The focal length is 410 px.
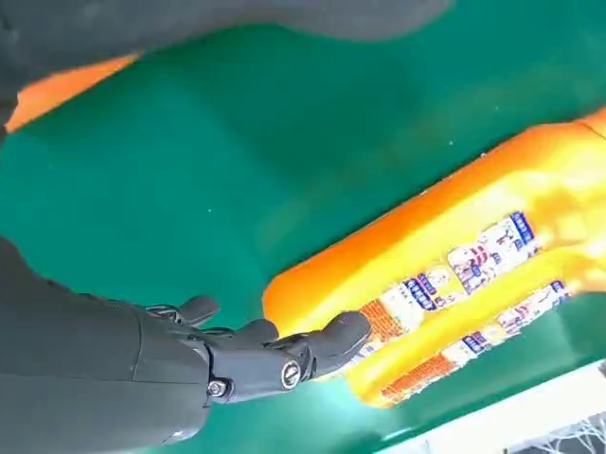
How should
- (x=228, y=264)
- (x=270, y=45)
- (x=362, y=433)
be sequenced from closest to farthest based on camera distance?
(x=270, y=45)
(x=228, y=264)
(x=362, y=433)

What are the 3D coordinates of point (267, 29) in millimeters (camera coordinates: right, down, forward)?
(-17, -94, 194)

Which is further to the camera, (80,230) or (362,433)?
(362,433)

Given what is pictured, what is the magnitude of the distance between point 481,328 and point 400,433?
0.366 meters

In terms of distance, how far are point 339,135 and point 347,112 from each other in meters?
0.015

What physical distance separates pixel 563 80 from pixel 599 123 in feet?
0.115

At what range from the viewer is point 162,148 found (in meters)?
0.216

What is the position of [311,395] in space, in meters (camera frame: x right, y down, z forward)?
(0.009, 0.187, 0.452)

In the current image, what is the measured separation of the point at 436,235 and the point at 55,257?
23.9cm

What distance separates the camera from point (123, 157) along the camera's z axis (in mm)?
213

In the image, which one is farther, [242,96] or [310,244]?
[310,244]

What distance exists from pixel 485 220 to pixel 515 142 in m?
0.053

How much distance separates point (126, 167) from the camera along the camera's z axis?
0.216 m

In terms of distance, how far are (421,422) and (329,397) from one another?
214 mm

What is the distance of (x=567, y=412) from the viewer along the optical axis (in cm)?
61.8

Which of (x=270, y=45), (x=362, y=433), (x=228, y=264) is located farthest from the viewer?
(x=362, y=433)

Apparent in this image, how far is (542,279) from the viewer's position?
0.998ft

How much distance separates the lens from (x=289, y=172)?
0.822 feet

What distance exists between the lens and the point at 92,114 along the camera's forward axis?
195mm

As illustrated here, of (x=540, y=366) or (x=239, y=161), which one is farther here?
(x=540, y=366)

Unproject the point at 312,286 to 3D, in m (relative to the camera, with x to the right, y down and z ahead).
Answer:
(0.006, 0.040, 0.279)

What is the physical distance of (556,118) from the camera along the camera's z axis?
287 millimetres

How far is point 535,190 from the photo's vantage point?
257 mm
